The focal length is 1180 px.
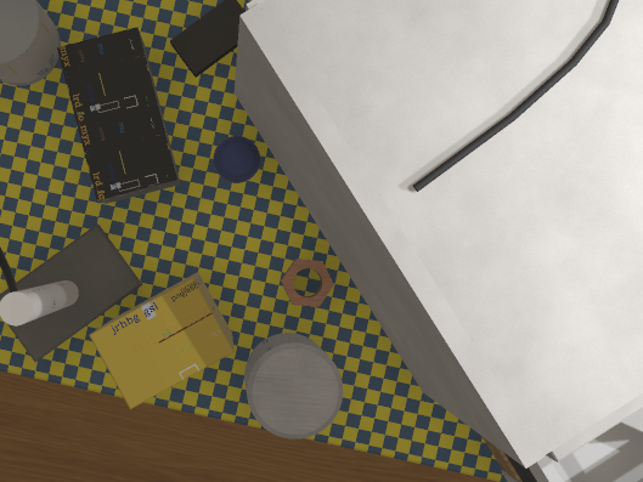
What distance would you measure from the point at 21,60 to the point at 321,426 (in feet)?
1.19

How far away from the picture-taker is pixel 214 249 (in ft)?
3.32

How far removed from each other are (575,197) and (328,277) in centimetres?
34.8

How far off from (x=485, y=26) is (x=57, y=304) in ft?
1.25

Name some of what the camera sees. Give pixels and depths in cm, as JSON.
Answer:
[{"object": "can", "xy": [292, 386], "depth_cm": 90.7}, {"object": "nut", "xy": [317, 295], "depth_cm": 99.8}, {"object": "bottle", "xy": [0, 26], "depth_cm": 83.3}, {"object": "box", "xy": [163, 340], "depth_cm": 83.0}]

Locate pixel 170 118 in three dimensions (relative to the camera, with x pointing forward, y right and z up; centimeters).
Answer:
(100.9, -12.9, 10.5)

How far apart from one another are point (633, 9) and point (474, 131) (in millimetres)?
115

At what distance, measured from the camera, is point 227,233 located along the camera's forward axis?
101.3 cm

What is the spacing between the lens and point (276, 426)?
906 millimetres

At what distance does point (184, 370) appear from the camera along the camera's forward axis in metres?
0.83

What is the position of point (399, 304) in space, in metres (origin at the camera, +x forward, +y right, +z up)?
(0.788, 0.051, -0.042)

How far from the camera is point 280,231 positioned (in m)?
1.02

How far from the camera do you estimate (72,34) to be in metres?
1.00

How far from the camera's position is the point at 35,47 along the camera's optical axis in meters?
0.90

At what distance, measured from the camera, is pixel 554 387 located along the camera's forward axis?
0.68m
